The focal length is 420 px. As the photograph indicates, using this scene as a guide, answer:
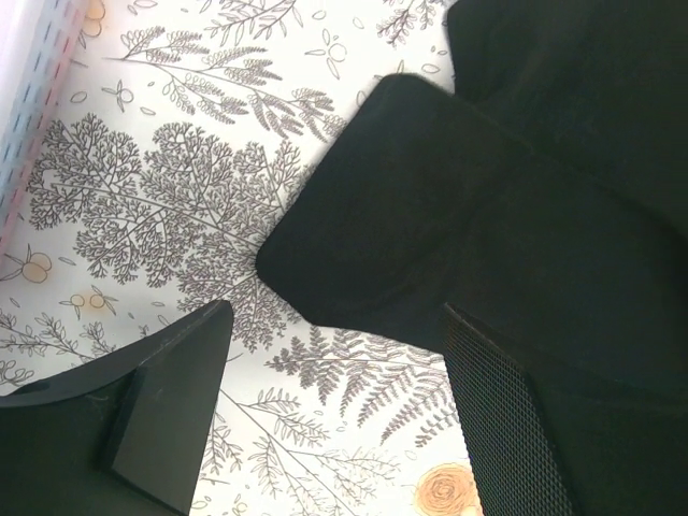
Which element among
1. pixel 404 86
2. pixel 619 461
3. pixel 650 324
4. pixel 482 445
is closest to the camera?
pixel 619 461

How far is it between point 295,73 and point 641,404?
0.181 m

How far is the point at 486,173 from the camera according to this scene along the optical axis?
214 mm

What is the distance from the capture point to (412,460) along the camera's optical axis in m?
0.245

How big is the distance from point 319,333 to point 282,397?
4.1cm

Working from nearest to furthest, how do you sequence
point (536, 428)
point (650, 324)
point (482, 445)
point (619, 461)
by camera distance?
point (619, 461) → point (536, 428) → point (482, 445) → point (650, 324)

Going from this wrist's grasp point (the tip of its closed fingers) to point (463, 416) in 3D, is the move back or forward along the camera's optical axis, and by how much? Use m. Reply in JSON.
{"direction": "back", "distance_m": 0.028}

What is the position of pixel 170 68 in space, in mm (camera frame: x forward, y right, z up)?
(186, -73, 86)

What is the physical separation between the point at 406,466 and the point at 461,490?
0.041 meters

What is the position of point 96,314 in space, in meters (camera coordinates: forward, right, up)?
(0.204, -0.117, -0.026)

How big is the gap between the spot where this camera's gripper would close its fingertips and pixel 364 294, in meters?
0.072

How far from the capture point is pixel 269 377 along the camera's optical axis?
0.223 m

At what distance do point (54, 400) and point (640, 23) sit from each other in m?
0.281

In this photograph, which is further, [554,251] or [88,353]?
[554,251]

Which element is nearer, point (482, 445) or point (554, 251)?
point (482, 445)

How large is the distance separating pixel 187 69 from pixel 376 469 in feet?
0.761

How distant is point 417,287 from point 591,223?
0.103 m

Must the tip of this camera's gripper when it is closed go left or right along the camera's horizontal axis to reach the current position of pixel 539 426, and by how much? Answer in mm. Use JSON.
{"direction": "right", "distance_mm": 38}

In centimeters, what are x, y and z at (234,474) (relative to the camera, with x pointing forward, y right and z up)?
(23.2, -5.6, -11.8)

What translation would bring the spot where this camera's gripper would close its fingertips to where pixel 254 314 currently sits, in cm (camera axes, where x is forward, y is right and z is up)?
(6.5, -4.0, -0.9)

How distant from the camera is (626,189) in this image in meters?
0.226

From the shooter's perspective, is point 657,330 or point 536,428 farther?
point 657,330

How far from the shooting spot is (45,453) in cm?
5.9

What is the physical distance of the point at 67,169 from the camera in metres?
0.188

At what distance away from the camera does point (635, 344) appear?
24.8 centimetres

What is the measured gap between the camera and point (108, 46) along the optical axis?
180mm

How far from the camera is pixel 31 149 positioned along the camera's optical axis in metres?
0.168
